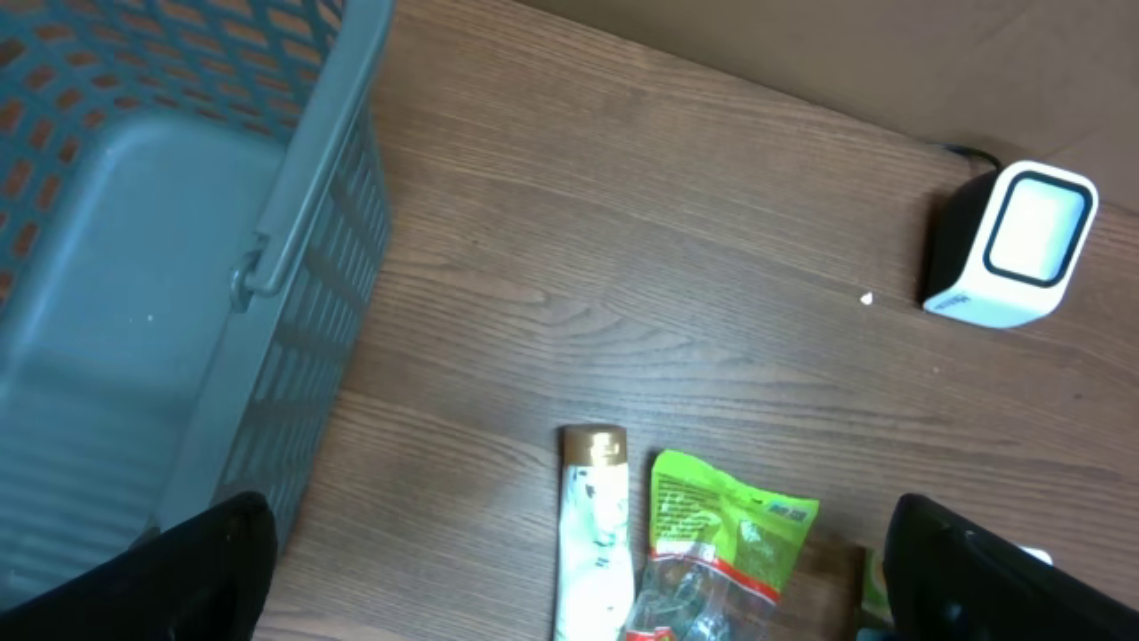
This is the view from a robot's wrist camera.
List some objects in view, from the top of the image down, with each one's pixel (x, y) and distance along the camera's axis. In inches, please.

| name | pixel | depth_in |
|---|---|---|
| blue plastic basket | [194, 223] | 17.4 |
| green plastic packet | [723, 552] | 17.6 |
| white tube | [595, 599] | 17.0 |

